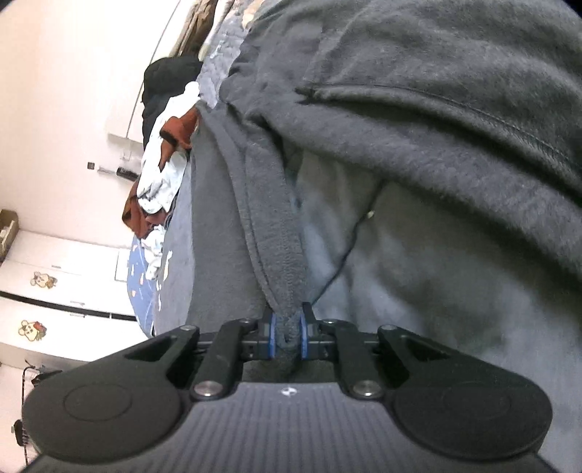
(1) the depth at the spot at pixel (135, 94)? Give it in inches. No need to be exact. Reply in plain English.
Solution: The distance from the camera to the spot at pixel (135, 94) is 50 inches.
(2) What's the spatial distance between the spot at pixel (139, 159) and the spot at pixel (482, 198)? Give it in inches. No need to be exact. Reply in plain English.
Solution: From the spot at pixel (139, 159) to the spot at pixel (482, 198) it is 80 inches.
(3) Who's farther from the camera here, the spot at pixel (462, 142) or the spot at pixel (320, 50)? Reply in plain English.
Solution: Of the spot at pixel (462, 142) and the spot at pixel (320, 50), the more remote from the camera is the spot at pixel (320, 50).
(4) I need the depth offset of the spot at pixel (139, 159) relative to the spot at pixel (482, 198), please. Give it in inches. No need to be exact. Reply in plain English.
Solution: How much farther the spot at pixel (139, 159) is than the spot at pixel (482, 198) from the camera: 63 inches.
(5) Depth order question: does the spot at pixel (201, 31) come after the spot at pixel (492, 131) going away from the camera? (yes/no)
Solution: Yes.
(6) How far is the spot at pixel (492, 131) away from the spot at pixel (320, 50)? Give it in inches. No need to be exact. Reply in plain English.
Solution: The actual distance between the spot at pixel (492, 131) and the spot at pixel (320, 50) is close to 6 inches.
